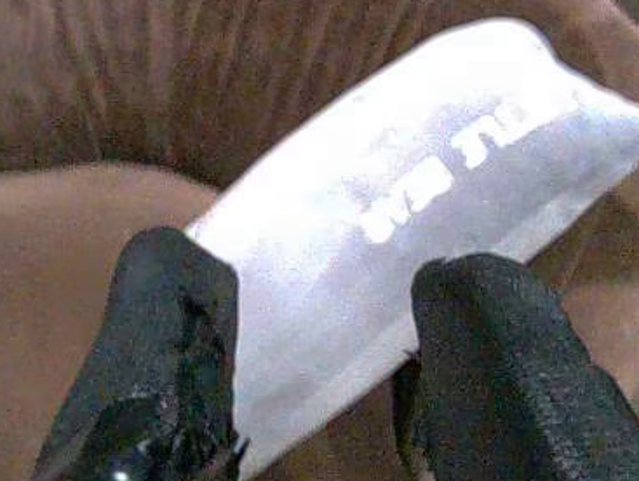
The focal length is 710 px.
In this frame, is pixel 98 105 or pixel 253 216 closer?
pixel 253 216

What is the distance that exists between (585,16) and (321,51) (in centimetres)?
27.0

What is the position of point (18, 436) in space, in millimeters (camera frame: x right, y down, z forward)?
(-245, 160, 567)

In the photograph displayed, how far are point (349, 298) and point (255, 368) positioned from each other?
84mm

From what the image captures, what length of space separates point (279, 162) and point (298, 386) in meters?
0.18

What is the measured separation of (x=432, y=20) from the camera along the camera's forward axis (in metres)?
0.72

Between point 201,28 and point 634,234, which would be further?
point 201,28

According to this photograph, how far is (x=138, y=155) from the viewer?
91.0 cm

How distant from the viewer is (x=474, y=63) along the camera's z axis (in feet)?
1.69

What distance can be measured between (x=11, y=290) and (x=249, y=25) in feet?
1.28

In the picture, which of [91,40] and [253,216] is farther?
[91,40]

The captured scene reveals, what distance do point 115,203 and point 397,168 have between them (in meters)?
0.45

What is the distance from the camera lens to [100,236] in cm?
76.8

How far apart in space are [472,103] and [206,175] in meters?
0.49

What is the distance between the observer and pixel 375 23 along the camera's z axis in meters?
0.75

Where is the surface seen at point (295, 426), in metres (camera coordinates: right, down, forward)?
(-0.017, 0.130, 0.504)

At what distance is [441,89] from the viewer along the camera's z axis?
51.0 centimetres

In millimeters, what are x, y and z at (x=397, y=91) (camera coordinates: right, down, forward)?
(60, -114, 541)

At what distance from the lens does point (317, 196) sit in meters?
0.52

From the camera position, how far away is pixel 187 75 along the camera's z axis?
84.3 centimetres

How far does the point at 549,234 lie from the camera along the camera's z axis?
477 millimetres
